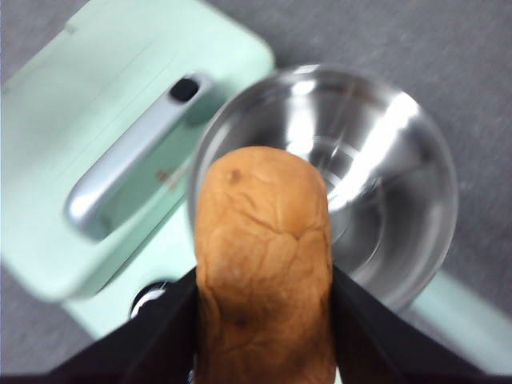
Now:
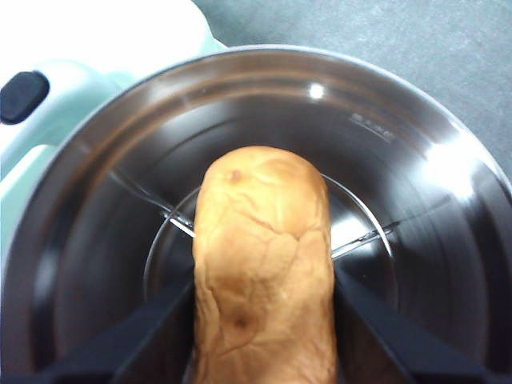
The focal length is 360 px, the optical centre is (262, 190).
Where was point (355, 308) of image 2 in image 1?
on the gripper
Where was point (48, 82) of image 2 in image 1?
[197, 86]
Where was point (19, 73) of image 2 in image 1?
[184, 80]
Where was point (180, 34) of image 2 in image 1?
[257, 65]
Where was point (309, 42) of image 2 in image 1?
hidden
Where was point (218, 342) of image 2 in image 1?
moved
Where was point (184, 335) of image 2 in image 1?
on the gripper
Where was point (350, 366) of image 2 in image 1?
on the gripper
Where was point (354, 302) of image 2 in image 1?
on the gripper
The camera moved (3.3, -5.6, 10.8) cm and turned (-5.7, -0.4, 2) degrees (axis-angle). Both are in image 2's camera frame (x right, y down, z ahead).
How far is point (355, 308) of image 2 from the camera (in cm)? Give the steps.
Match in image 1: it moves with the camera, so can't triangulate
Estimated depth ≈ 9.1 cm
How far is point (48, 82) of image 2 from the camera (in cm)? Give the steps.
Match in image 1: (197, 86)
Lens distortion: small
Without the rotation = (197, 86) rotated by (5.7, 0.4, -2) degrees = (193, 48)
Disparity in x = 193 − 48 = 145 px
Pixels from centre = 193 − 262 = -69 px
Depth = (focal length × move right − pixels from centre × move ahead) ÷ disparity = (360 × 3.3 − (-69) × 10.8) ÷ 145 = (1188 − (-745.2)) ÷ 145 = 1933.2 ÷ 145 = 13.3 cm
